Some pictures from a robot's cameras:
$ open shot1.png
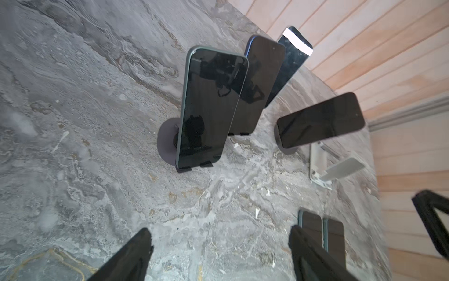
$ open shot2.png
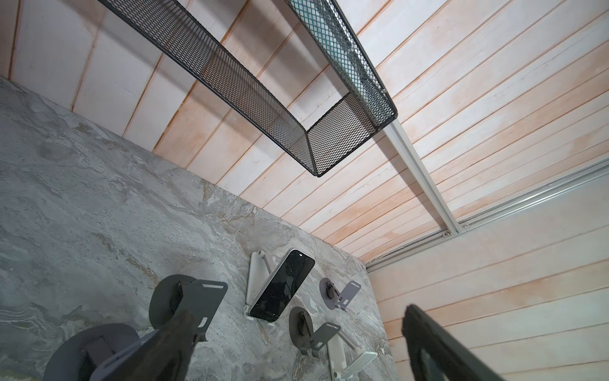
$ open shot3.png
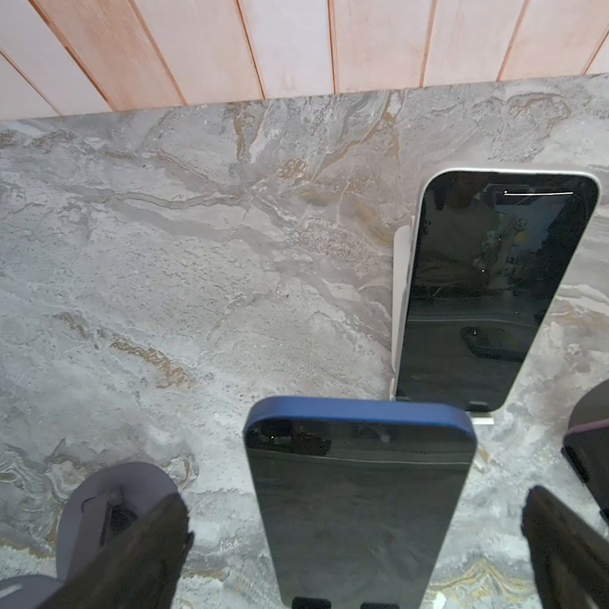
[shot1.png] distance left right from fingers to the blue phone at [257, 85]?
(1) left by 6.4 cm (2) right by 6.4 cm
(2)

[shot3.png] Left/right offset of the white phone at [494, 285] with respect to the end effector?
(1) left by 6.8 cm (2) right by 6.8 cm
(2)

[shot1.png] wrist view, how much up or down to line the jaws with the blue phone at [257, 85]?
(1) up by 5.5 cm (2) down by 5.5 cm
(1)

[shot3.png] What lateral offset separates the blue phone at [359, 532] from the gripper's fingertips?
Right by 0.3 cm

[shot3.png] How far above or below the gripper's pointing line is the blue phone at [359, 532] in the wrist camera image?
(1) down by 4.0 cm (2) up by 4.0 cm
(1)

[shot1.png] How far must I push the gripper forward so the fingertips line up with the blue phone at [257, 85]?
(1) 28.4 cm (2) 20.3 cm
(2)

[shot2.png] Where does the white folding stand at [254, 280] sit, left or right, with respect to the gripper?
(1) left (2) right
(1)

